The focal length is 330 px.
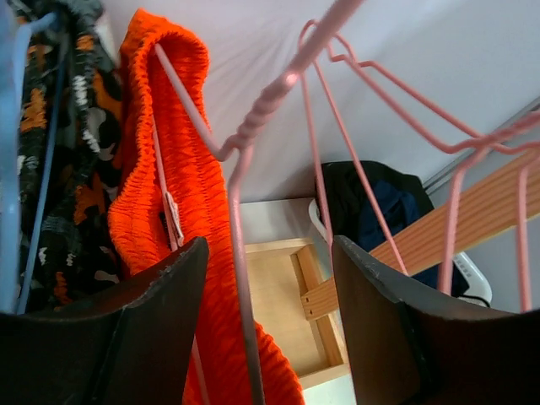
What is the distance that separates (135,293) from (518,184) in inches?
11.62

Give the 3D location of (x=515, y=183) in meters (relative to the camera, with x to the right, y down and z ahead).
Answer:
(0.197, -0.015, 0.263)

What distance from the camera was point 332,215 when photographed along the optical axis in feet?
1.903

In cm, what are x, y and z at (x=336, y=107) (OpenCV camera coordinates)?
(9.4, -13.8, 48.1)

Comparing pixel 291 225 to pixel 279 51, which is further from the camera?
pixel 291 225

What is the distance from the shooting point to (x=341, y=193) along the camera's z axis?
0.569m

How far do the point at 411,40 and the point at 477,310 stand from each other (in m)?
0.429

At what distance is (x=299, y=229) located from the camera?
0.681 metres

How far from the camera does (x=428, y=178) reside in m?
0.870

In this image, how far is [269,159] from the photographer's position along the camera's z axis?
55.7 cm

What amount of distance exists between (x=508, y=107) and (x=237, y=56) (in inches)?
22.89

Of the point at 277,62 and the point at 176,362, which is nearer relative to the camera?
the point at 176,362

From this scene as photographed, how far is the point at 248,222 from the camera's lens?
652 millimetres

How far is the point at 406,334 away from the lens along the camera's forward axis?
6.9 cm

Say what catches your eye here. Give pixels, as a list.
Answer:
- bright orange shorts (156,194)
- pink hanger (261,112)

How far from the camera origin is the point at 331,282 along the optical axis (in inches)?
20.22

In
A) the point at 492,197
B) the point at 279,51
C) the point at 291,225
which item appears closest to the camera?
the point at 492,197

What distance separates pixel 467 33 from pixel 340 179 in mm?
267
